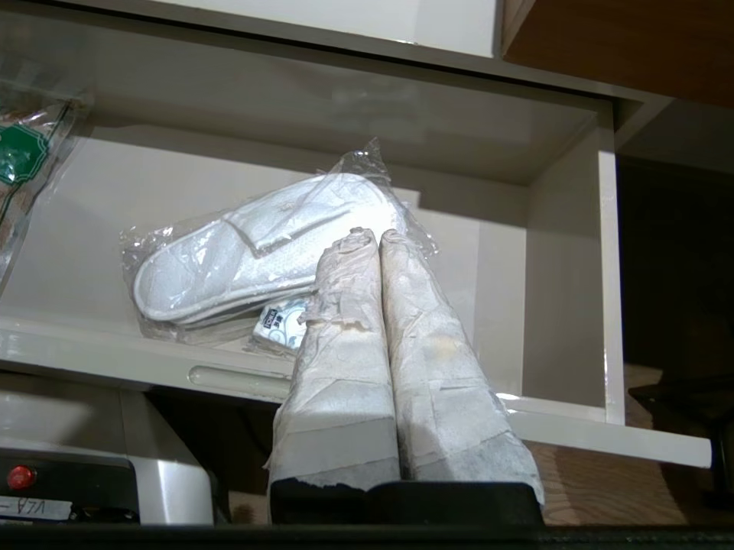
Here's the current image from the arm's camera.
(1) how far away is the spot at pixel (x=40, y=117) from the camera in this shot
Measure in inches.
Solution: About 19.8 in.
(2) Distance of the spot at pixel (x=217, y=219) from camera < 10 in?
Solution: No.
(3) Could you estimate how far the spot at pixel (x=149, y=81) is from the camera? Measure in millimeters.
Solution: About 470 mm.
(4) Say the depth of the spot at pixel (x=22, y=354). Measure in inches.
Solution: About 12.3 in.
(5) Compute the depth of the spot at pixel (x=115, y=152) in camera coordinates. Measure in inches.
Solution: About 21.1 in.
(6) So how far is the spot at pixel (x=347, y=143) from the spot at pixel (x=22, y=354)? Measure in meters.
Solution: About 0.366 m.
